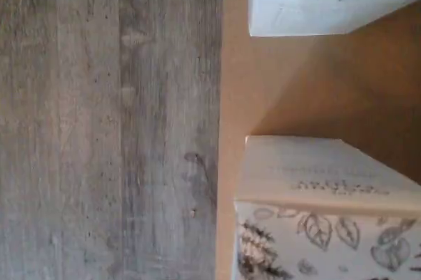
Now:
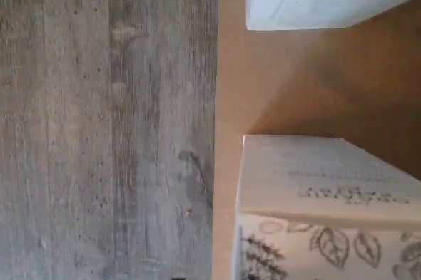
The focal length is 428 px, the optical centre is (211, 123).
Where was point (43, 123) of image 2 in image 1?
[55, 125]
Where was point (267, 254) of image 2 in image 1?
[260, 237]
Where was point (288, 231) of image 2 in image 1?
[278, 216]
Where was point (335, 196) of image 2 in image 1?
[323, 188]
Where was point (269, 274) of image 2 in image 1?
[261, 255]
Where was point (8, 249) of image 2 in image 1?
[20, 245]
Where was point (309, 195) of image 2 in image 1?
[299, 187]
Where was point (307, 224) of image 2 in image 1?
[295, 211]
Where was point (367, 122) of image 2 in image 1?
[364, 125]
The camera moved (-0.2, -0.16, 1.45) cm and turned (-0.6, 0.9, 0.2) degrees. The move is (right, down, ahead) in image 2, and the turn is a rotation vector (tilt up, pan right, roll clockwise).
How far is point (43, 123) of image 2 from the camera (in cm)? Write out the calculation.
In image 1: (55, 125)
Lens distortion: small
Corrected for the turn = (55, 125) rotated by (0.6, -0.9, -0.2) degrees = (47, 121)
Parallax in x = 47 - 43 = 4 px, too small to triangulate
Depth by eye ≈ 36.9 cm
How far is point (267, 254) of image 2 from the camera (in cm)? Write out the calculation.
In image 1: (260, 237)
Lens distortion: small
Corrected for the turn = (260, 237) rotated by (0.6, -0.9, -0.2) degrees = (253, 232)
Parallax in y = 232 - 254 = -22 px
Pixels from centre = 232 - 123 = 109 px
Depth = (focal length × move down - pixels from centre × move ahead) / parallax = (428 × (-0.16) - 109 × 1.45) / (-22) = (-68.48 - 158.05) / (-22) = -226.53 / (-22) = 10.3 cm
